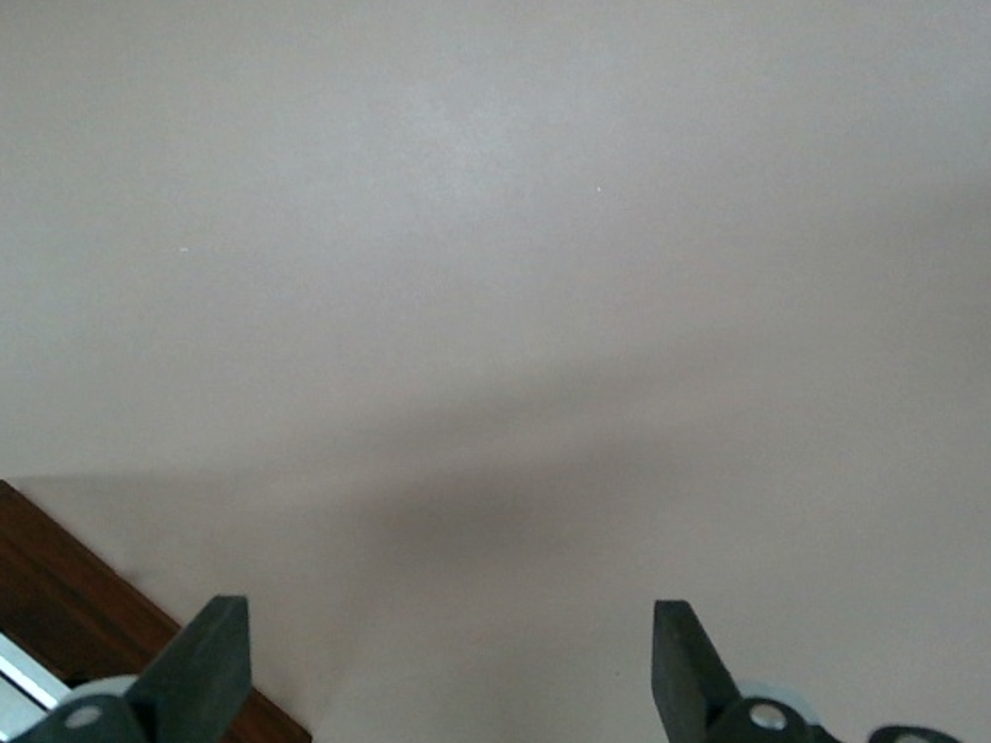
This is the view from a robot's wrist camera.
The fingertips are sixteen inches off the floor.
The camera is twenty-two inches above the floor.
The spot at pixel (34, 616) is four inches above the floor.
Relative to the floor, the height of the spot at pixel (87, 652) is four inches.
